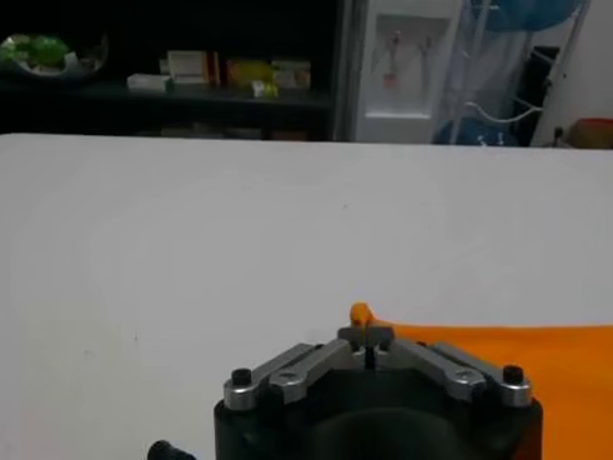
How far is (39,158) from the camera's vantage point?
39.1 cm

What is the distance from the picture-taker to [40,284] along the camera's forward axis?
26.5cm

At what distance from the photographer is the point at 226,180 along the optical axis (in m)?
0.370

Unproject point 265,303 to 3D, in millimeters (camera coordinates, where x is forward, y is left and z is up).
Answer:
(256, 25, -45)

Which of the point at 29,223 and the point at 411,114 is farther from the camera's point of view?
the point at 411,114

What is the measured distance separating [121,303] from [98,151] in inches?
8.21

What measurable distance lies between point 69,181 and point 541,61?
1700 millimetres

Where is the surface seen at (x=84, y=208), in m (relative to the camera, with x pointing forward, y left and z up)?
(0.330, 0.169, 0.017)

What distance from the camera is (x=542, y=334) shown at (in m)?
0.236

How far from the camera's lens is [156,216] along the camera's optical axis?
32.4 centimetres

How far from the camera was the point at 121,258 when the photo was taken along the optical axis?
0.287 metres

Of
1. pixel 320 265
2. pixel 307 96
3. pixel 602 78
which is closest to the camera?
pixel 320 265

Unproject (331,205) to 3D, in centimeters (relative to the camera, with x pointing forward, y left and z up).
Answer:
(34.4, -2.2, 2.0)

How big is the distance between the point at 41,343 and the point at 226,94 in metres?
1.374

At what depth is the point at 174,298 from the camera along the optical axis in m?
0.258

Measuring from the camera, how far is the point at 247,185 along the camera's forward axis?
1.198 ft

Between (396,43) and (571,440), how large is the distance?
129.2 cm

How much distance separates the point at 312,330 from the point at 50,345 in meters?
0.140

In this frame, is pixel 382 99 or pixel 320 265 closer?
pixel 320 265

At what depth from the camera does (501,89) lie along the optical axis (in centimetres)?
170.0

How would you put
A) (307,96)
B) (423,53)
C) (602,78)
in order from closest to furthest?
(423,53) → (307,96) → (602,78)

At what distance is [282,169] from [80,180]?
6.72 inches

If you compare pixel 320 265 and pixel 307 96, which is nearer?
pixel 320 265
